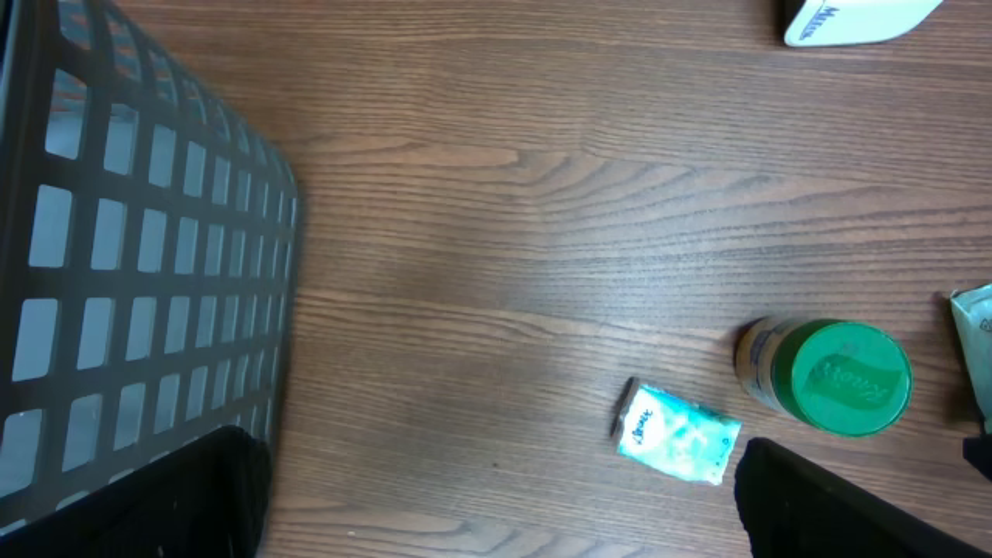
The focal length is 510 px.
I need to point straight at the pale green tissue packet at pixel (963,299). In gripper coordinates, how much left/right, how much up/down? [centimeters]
right by 33.1, down by 9.6
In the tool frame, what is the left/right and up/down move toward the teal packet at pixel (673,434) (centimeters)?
right by 12.0, down by 17.3
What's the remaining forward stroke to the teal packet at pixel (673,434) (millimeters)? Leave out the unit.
191
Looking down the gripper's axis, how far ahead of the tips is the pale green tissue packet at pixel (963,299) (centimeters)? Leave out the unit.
24.3
